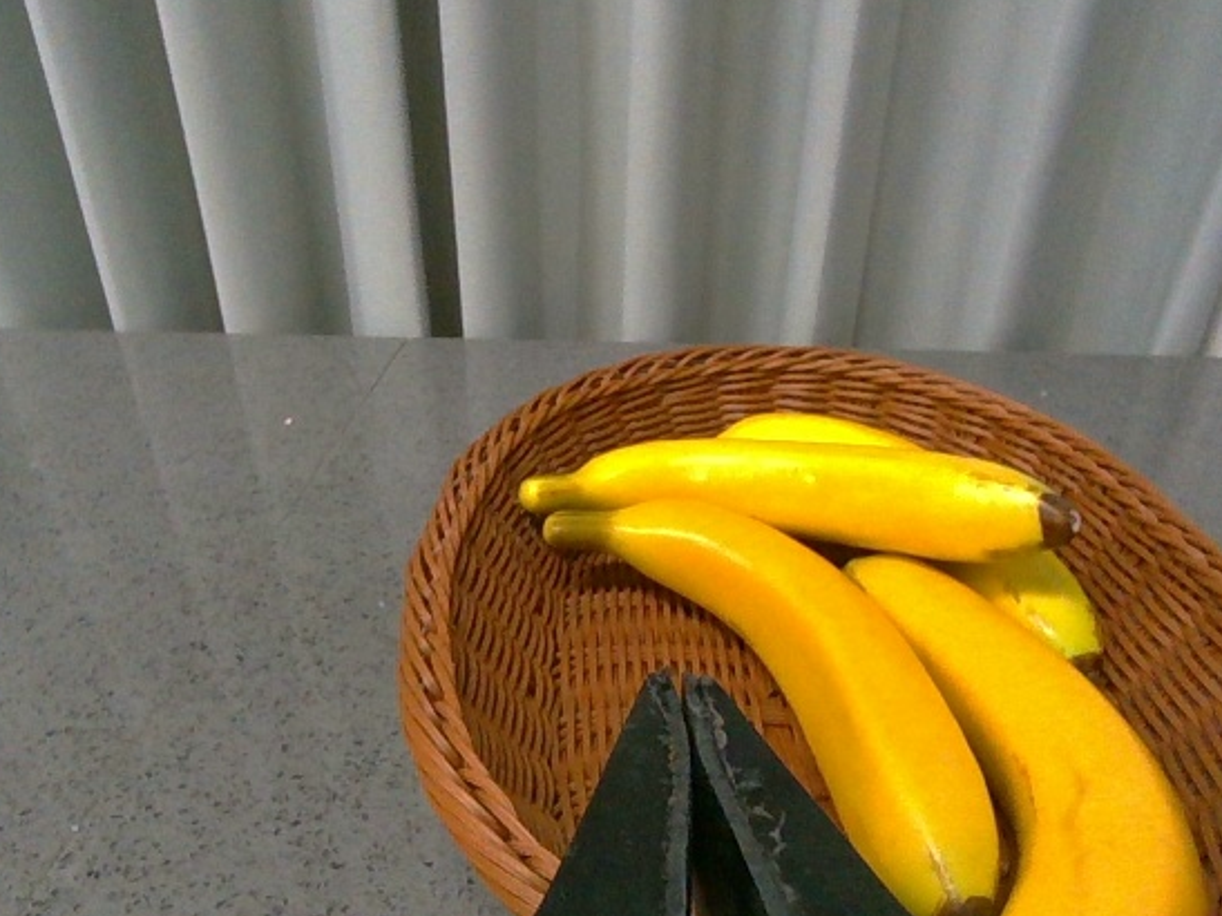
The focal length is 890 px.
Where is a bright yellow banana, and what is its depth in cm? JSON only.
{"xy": [928, 506], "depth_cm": 31.0}
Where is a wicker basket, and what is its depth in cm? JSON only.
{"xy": [532, 646], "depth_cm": 31.9}
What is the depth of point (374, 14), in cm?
53.0
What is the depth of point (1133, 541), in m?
0.314
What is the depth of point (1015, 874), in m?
0.227
